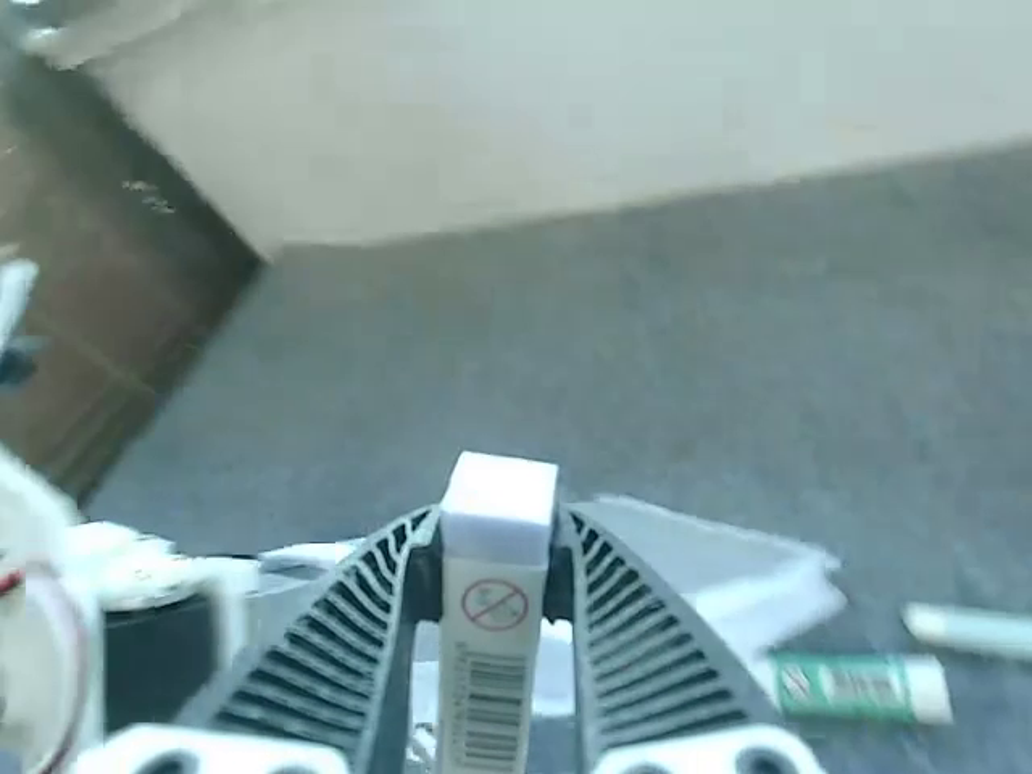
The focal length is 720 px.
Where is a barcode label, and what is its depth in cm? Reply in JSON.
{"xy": [491, 697], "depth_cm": 13.4}
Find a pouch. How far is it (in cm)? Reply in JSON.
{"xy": [710, 557], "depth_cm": 35.0}
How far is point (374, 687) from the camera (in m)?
0.088
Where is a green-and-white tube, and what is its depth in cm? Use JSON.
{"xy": [858, 684], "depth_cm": 27.4}
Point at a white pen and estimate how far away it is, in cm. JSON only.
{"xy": [969, 629], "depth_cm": 27.8}
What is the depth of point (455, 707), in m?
0.136
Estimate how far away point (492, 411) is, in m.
0.486
